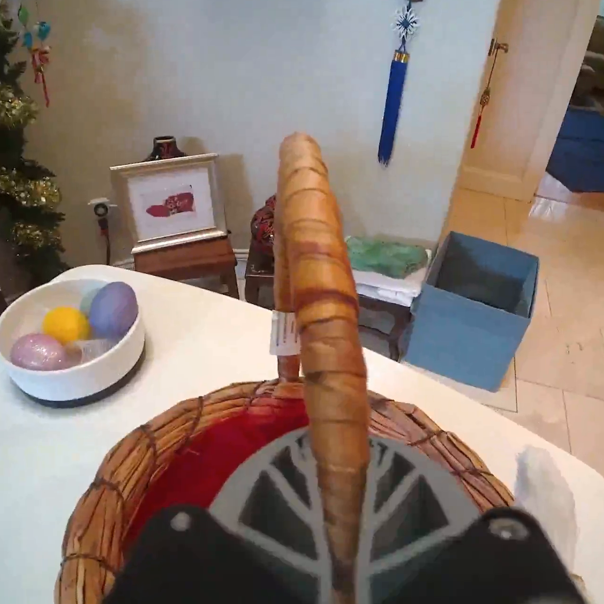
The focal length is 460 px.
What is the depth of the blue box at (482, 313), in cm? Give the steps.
Real size ≈ 32.2 cm
Edges: (421, 291), (525, 329)
Size in pixels = √((525 − 421)² + (329 − 291)²) = 111 px
Distance = focal length × real size / size in pixels = 460 × 32.2 / 111 = 133.4 cm
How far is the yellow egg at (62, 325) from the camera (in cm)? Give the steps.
Real size ≈ 4.3 cm
Edges: (42, 330), (87, 319)
Size in pixels = √((87 − 42)² + (330 − 319)²) = 46 px
Distance = focal length × real size / size in pixels = 460 × 4.3 / 46 = 43.0 cm
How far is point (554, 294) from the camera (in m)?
1.979
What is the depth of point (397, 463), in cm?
10.3
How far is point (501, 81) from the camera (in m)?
2.385
